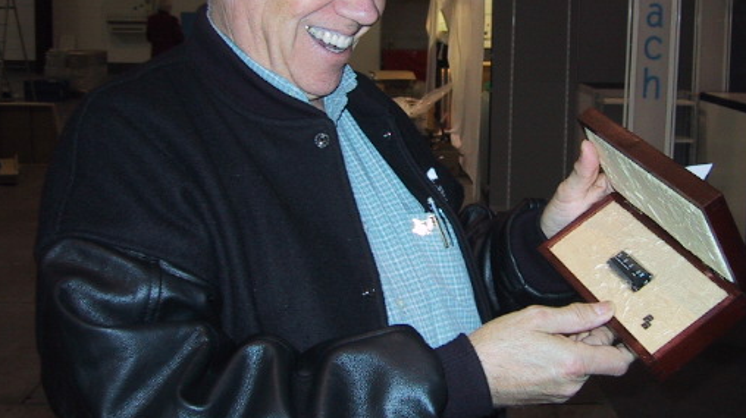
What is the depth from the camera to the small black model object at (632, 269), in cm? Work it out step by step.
Edge pixels: (614, 254), (645, 286)
Actual size across the view: about 6.0 cm
Size in the image = sqrt((645 - 614)^2 + (286 - 254)^2) = 45 px
Focal length: about 860 px
Depth = focal length * actual size / size in the image = 860 * 6.0 / 45 = 114.7 cm
